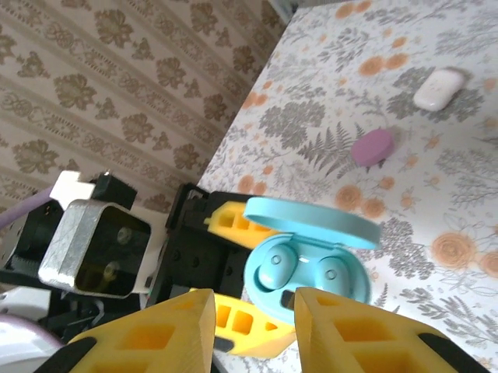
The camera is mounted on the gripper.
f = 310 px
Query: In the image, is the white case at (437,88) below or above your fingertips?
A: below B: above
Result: B: above
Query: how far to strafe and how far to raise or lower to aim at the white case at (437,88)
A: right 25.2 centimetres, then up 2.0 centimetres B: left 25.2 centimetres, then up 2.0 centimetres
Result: A: right 25.2 centimetres, then up 2.0 centimetres
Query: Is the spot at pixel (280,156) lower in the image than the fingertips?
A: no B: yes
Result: A: no
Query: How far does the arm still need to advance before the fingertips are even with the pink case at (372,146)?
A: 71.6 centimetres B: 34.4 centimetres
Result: B: 34.4 centimetres
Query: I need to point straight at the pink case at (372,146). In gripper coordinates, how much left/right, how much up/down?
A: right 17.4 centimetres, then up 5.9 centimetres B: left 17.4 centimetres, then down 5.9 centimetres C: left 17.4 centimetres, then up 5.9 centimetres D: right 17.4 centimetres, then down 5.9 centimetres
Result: D: right 17.4 centimetres, then down 5.9 centimetres
